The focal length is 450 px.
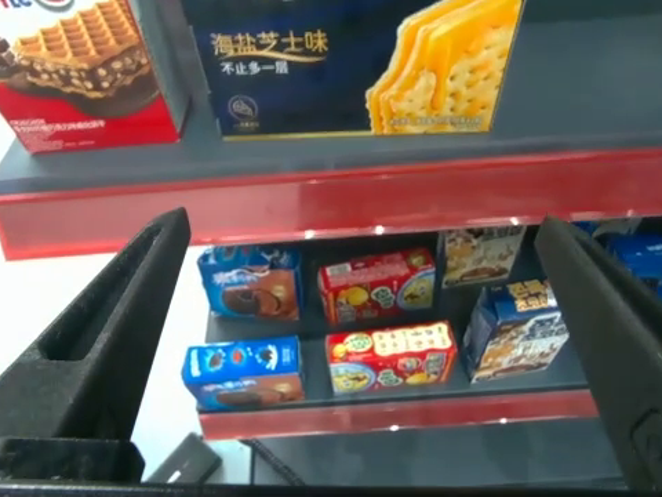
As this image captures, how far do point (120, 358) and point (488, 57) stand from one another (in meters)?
0.218

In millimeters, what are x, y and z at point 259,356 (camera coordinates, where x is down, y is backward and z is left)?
(134, -558, 88)

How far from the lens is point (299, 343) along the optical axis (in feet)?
2.040

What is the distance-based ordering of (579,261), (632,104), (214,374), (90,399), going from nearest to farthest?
1. (90,399)
2. (579,261)
3. (632,104)
4. (214,374)

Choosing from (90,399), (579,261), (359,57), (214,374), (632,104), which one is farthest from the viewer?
(214,374)

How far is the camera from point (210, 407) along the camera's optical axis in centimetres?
57.3

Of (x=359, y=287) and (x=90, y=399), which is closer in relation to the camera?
(x=90, y=399)

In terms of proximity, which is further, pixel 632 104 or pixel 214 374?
pixel 214 374

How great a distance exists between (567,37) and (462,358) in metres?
0.396

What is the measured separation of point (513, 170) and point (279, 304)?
44.0 cm

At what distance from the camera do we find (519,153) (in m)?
0.259

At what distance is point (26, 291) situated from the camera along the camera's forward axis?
4.710ft

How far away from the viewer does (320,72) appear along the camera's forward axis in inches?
9.15

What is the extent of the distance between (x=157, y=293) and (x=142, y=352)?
0.015 meters

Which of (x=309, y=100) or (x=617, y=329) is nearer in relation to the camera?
(x=617, y=329)

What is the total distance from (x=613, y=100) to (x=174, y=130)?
269 mm

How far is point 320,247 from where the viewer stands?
2.147 feet

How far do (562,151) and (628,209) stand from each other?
0.058 metres

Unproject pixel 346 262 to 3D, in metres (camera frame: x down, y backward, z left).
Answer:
(0.019, -0.611, -0.021)

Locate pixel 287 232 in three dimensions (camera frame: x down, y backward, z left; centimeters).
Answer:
(-0.9, -26.8, 2.6)

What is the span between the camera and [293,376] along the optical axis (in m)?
0.544

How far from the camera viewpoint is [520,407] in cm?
58.0

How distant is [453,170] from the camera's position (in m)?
0.253
